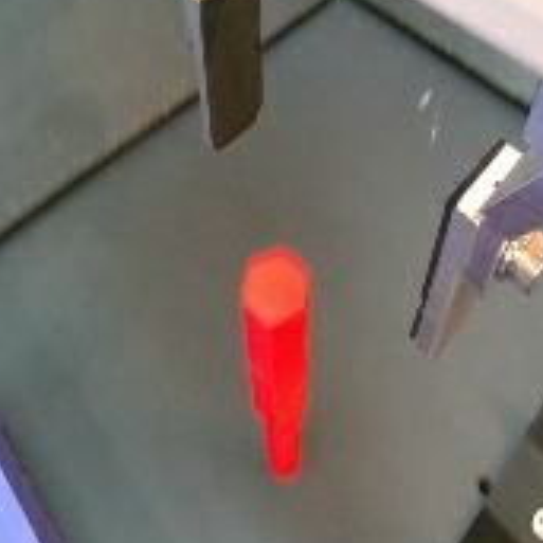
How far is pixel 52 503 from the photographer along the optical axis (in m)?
0.23

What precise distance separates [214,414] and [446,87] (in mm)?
252

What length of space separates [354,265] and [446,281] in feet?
0.56

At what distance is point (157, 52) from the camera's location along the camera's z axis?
34.7 centimetres

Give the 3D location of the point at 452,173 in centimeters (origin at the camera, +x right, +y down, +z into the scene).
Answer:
(11.8, -4.8, 32.2)

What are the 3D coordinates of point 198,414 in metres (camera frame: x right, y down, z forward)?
(-0.036, 0.053, 0.245)

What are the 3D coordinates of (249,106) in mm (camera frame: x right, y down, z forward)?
(-7, -42, 172)

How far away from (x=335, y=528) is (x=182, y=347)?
10.5cm

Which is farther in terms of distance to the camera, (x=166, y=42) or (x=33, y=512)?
(x=166, y=42)

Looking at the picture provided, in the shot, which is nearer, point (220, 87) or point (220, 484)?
point (220, 87)

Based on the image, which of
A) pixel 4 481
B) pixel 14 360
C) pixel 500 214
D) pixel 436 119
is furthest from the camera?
pixel 436 119

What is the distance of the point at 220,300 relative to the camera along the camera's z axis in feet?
0.92

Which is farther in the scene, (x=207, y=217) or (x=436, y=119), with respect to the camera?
(x=436, y=119)

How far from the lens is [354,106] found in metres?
0.36

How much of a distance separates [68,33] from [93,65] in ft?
0.06

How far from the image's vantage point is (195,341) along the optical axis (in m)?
0.27

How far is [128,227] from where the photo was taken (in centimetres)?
30.9

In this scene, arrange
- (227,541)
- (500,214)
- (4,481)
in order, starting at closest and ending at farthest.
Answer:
1. (500,214)
2. (4,481)
3. (227,541)

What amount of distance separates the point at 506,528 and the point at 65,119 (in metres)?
0.29

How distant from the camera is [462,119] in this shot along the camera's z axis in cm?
34.9

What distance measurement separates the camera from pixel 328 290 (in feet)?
0.92

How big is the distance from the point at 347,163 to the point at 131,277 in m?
0.15

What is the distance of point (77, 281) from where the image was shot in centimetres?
28.9
